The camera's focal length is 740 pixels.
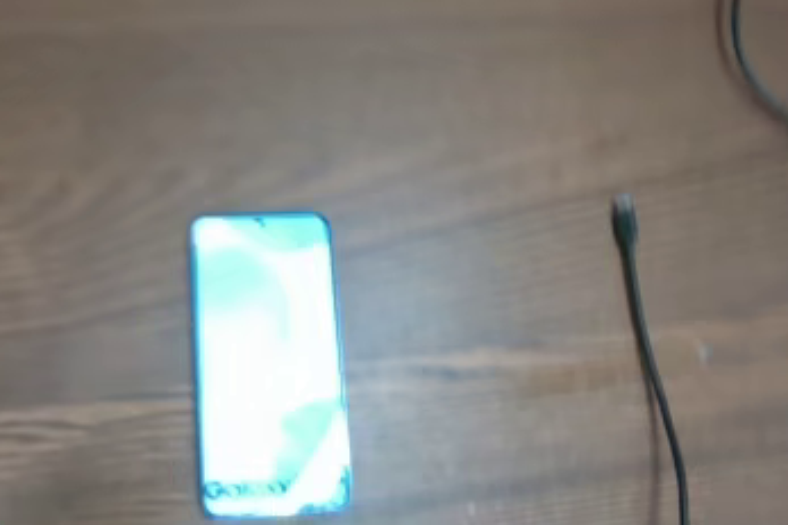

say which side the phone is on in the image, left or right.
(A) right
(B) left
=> B
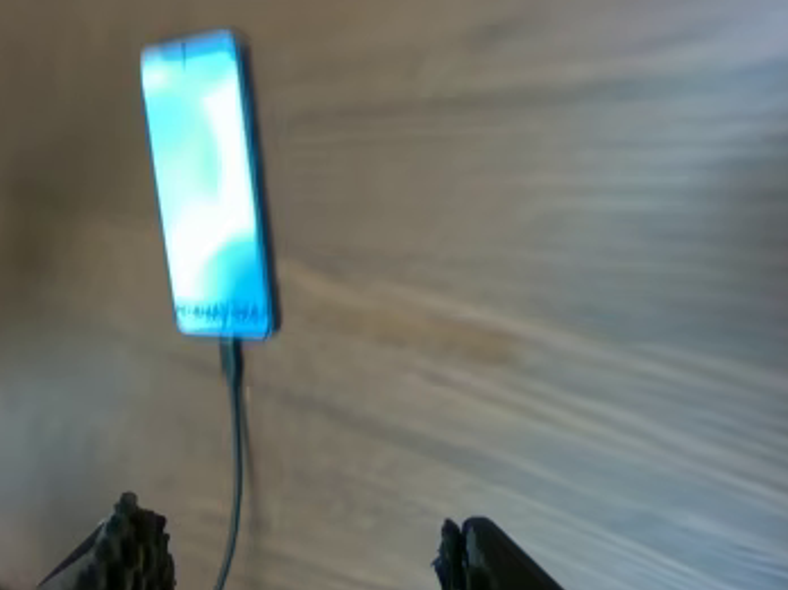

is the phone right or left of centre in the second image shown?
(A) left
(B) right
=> A
